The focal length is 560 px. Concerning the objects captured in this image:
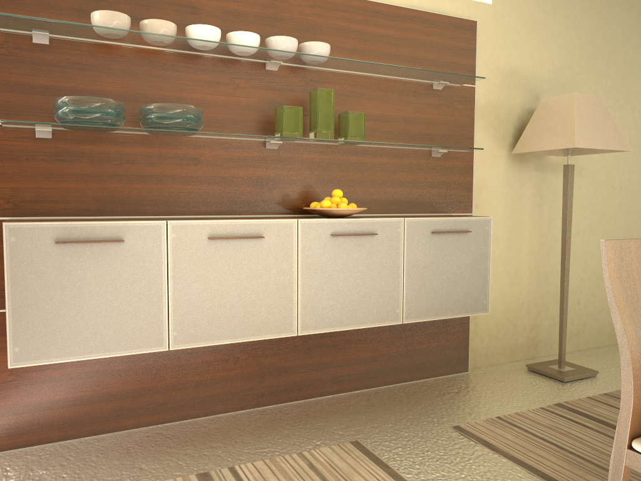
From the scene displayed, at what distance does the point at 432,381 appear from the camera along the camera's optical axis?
3.48 metres

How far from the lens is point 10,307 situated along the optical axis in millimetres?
2144

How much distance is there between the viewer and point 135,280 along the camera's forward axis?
234 cm

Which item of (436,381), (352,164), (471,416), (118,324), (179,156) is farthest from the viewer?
(436,381)

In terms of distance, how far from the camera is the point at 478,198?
3646 millimetres

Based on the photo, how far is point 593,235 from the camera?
4.17 metres

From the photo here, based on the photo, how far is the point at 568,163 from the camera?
3.55m

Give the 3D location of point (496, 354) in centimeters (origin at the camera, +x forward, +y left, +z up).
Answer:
(381, -120, -78)

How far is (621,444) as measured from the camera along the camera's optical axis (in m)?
1.56

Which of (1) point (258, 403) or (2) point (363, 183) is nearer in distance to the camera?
(1) point (258, 403)

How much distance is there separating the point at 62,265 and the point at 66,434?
0.90m

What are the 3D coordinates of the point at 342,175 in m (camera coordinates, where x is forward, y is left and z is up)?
(3.14, -0.12, 0.37)

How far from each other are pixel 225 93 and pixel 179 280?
1005 mm

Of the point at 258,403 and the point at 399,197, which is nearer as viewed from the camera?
the point at 258,403

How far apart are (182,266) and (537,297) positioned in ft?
8.68

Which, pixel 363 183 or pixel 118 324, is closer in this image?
pixel 118 324

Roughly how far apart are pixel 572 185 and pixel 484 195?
546mm

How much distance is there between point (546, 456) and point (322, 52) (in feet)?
7.12

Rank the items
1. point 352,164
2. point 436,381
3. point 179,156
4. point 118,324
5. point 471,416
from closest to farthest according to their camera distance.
point 118,324, point 179,156, point 471,416, point 352,164, point 436,381

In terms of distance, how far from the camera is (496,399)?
3164 millimetres

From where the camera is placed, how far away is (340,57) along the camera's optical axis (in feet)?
10.1

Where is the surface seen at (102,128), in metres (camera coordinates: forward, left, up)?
(2.34, 0.92, 0.47)

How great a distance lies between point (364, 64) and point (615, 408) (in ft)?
7.54
